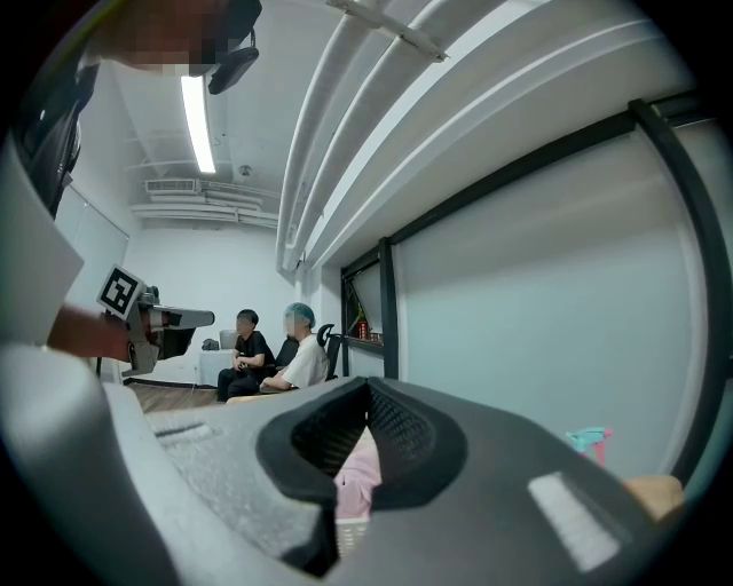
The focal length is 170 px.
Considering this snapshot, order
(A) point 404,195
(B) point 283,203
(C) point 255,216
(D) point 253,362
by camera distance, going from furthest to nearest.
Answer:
(C) point 255,216 → (D) point 253,362 → (B) point 283,203 → (A) point 404,195

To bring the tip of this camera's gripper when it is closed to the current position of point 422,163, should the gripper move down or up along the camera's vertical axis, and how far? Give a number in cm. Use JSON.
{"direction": "up", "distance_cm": 64.5}

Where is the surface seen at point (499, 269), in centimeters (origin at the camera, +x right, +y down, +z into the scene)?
(63.6, -11.1, 69.5)

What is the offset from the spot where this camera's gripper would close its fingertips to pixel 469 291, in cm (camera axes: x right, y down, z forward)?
(55.7, -6.1, 73.5)

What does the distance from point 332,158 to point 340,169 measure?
0.284 feet

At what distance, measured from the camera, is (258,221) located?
2.478 metres

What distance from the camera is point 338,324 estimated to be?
213.2cm

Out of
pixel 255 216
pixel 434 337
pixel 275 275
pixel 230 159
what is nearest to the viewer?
pixel 434 337

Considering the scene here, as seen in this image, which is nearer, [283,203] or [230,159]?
[283,203]

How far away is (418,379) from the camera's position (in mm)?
1118

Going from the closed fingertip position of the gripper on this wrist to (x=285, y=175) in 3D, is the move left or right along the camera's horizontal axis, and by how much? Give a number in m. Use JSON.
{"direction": "left", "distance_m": 0.497}

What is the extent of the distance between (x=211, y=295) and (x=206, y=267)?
0.508m

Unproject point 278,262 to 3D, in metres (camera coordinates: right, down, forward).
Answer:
(-1.333, -0.463, 2.457)

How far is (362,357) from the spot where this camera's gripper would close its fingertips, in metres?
1.882

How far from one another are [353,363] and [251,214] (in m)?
2.731

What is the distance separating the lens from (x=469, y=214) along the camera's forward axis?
83.1cm

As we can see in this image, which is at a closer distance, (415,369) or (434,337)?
(434,337)

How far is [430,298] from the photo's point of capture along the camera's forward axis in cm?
108.2

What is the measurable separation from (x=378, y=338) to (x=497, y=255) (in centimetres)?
157.3

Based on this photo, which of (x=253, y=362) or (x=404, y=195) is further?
(x=253, y=362)

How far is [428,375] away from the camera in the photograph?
1.040m

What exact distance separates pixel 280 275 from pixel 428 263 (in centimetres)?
269.9

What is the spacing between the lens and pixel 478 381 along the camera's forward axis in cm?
74.5

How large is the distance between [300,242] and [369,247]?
78.7 cm

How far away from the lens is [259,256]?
2786 mm

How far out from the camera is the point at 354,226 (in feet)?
4.247

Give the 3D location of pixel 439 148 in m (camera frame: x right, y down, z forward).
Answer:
(0.308, -0.609, 0.567)
